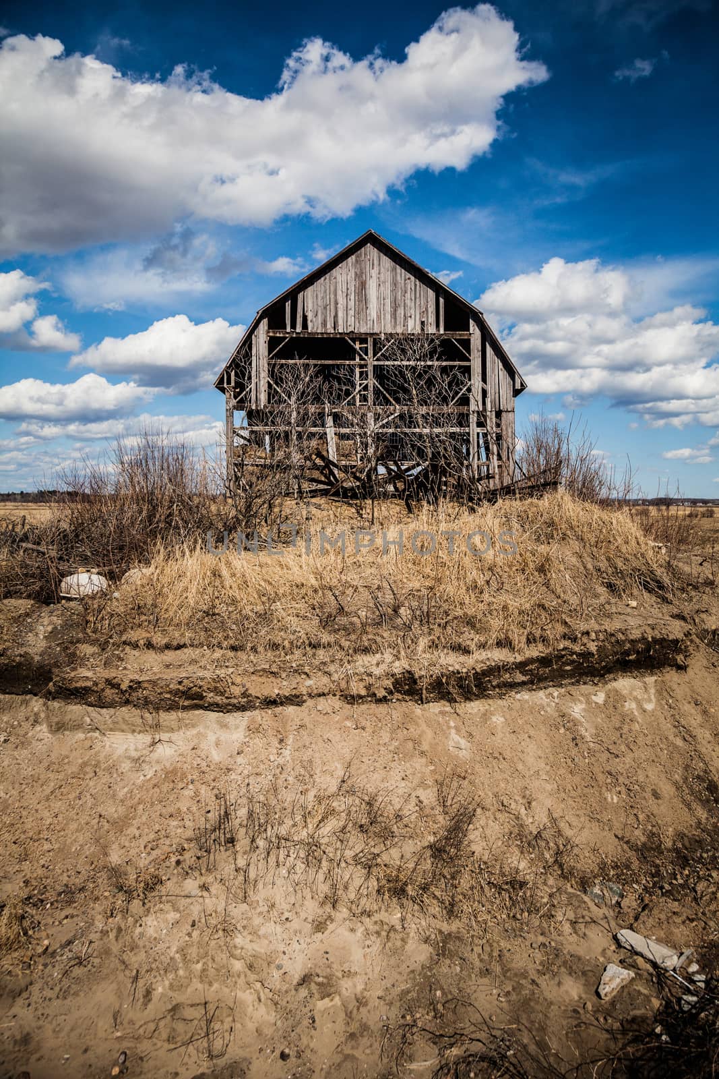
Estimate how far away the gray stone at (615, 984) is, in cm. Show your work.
Endpoints: (600, 999), (630, 970)
Physical span ≈ 32.6 cm
Apparent span = √((630 - 600)² + (999 - 970)²) = 42 px
Focal length ≈ 530 px
Distance = focal length · physical span / apparent span = 530 · 32.6 / 42 = 411.4 cm
